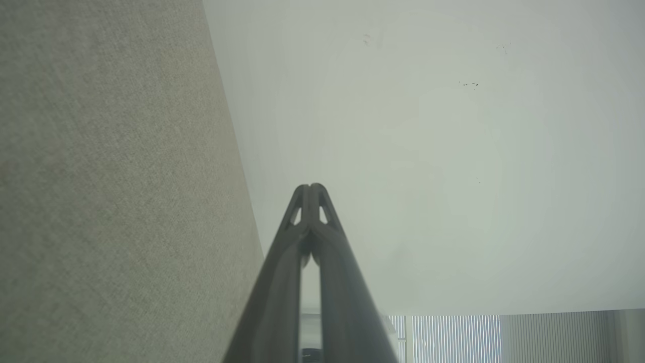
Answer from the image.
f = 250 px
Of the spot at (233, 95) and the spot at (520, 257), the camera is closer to the spot at (233, 95).
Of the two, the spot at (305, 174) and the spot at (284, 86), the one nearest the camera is the spot at (284, 86).
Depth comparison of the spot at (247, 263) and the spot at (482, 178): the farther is the spot at (482, 178).
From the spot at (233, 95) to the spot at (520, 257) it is 1.072 m.
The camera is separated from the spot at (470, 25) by 0.508 m.
